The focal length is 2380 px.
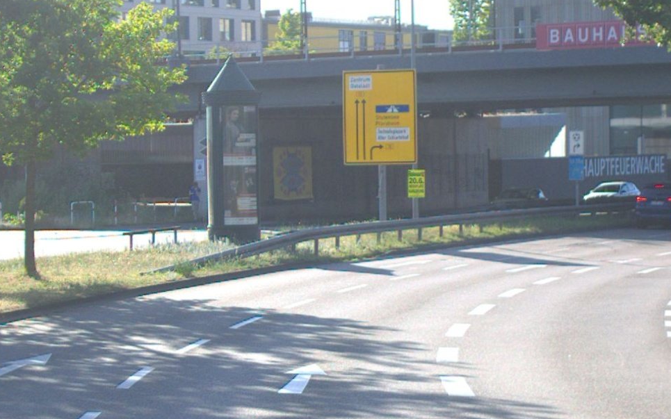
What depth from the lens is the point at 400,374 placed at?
85.6 ft

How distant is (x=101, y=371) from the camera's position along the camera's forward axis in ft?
82.8

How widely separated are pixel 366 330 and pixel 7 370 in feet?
35.8

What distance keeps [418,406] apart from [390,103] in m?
55.3

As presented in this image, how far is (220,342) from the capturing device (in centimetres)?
3118

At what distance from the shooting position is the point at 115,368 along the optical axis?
2562 centimetres

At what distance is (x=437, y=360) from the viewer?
2892 cm

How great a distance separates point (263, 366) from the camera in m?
27.0

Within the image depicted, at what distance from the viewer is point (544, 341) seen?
33566mm

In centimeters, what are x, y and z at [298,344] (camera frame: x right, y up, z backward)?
(-49, -178, -3167)

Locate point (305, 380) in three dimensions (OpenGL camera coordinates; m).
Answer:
(-0.31, -1.77, -24.83)

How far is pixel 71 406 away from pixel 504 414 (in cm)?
381

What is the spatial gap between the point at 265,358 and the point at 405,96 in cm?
4840

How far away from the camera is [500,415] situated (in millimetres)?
20865

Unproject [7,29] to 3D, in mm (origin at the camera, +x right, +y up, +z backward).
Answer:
(-5615, 3060, -40650)

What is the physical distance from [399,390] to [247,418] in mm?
4185

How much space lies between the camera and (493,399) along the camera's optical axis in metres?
23.0
